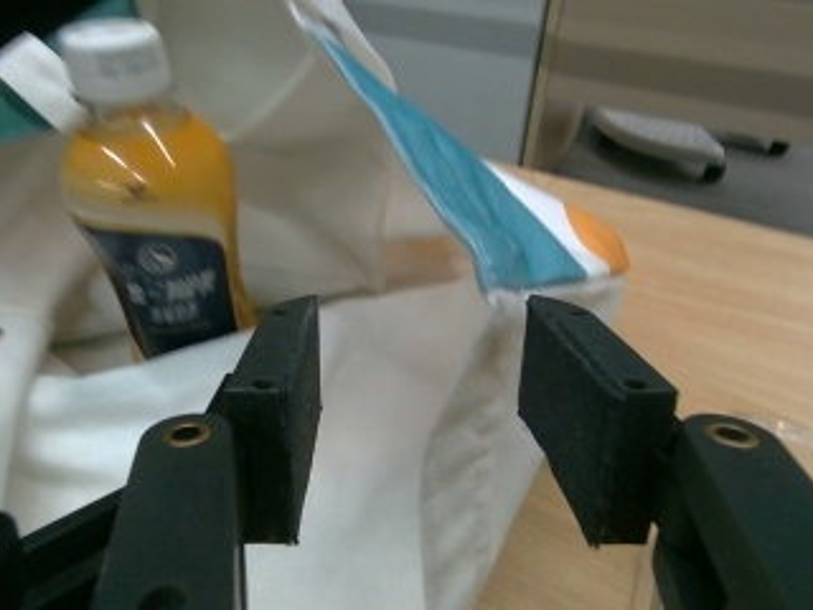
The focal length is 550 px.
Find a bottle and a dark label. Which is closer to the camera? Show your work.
Bottle: pixel (146, 171), depth ≈ 18.5 cm
Dark label: pixel (168, 268), depth ≈ 20.9 cm
Depths: 18.5 < 20.9
Answer: bottle
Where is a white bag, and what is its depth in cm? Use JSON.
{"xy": [1, 425], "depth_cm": 20.2}
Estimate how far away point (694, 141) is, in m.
1.604
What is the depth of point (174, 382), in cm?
21.2
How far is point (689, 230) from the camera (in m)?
0.387
